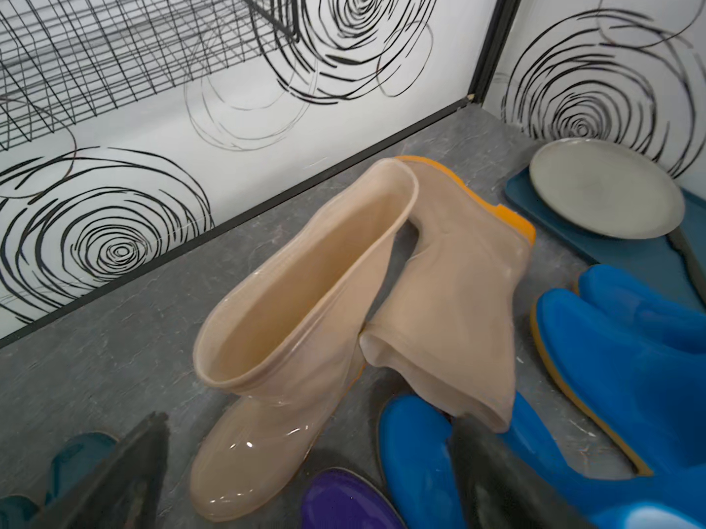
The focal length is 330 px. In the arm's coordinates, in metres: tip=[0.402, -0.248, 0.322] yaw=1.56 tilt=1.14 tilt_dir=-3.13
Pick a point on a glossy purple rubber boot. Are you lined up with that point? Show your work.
Glossy purple rubber boot: pixel (342, 503)
Going straight down, the gripper lands at: (329, 486)
Offset right in the picture ≈ 0.012 m
Offset up in the picture ≈ -0.012 m
Picture right, in the arm's axes = (cos(yaw), sin(yaw)) = (cos(1.56), sin(1.56)) = (0.011, 1.000)
Picture up, in the arm's axes = (-sin(yaw), cos(yaw)) = (-1.000, 0.011)
Move = offset right * picture right + offset up * picture up = 0.012 * (0.011, 1.000) + (-0.012) * (-1.000, 0.011) = (0.012, 0.012) m
New position = tip + move = (0.402, -0.248) + (0.012, 0.012) = (0.414, -0.236) m
Distance to move = sqrt(0.012^2 + 0.012^2) = 0.017 m
Lined up (within 0.02 m)? 0.017 < 0.02, so yes
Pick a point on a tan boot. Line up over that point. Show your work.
Tan boot: pixel (277, 351)
Going straight down, the gripper lands at: (329, 486)
Offset right in the picture ≈ -0.019 m
Offset up in the picture ≈ 0.039 m
Picture right, in the arm's axes = (cos(yaw), sin(yaw)) = (cos(1.56), sin(1.56)) = (0.011, 1.000)
Picture up, in the arm's axes = (-sin(yaw), cos(yaw)) = (-1.000, 0.011)
Move = offset right * picture right + offset up * picture up = -0.019 * (0.011, 1.000) + 0.039 * (-1.000, 0.011) = (-0.039, -0.019) m
New position = tip + move = (0.402, -0.248) + (-0.039, -0.019) = (0.363, -0.267) m
Distance to move = sqrt((-0.039)^2 + (-0.019)^2) = 0.043 m
Lined up to begin with (within 0.02 m)? 0.043 >= 0.02, so no
